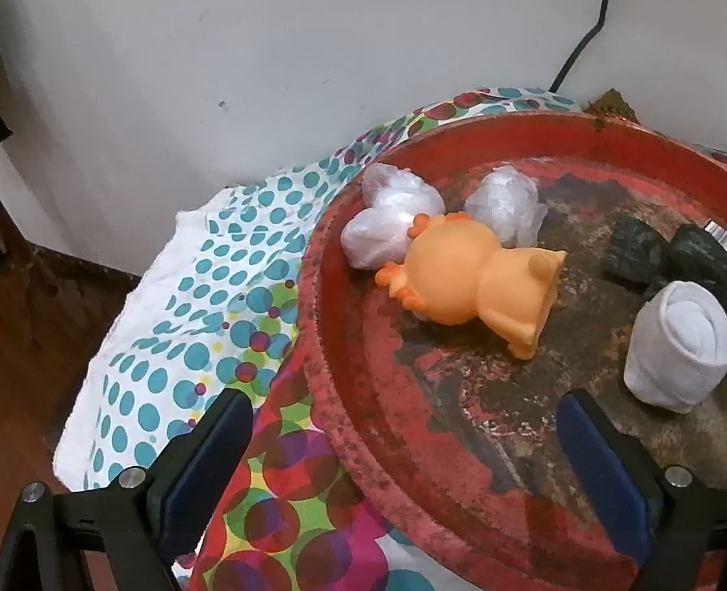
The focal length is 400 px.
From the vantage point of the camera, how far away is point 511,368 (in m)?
0.17

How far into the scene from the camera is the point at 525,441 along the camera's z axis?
0.15 metres

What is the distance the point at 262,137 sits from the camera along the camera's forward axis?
0.53m

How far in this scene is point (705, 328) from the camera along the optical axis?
0.12 meters

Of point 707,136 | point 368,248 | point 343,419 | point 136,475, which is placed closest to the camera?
point 136,475

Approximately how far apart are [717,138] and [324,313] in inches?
17.48

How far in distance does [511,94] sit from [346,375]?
1.005ft

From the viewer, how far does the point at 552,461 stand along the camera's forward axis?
0.14 meters

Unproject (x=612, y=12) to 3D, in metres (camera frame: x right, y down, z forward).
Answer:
(0.227, -0.267, 0.251)

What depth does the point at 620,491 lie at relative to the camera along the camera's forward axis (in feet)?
0.21

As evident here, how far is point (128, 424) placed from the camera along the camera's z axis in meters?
0.30

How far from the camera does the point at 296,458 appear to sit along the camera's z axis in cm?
16.2

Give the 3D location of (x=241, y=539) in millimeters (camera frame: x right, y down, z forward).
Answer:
(-53, 101, 140)

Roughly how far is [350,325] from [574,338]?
113 millimetres

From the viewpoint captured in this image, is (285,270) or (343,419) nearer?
(343,419)

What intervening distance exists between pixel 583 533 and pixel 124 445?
1.136ft

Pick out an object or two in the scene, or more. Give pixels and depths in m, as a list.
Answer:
- red tray [535, 562]: 0.115 m
- orange toy [472, 283]: 0.164 m
- white sock roll [679, 348]: 0.122 m

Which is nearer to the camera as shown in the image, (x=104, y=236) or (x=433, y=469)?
(x=433, y=469)
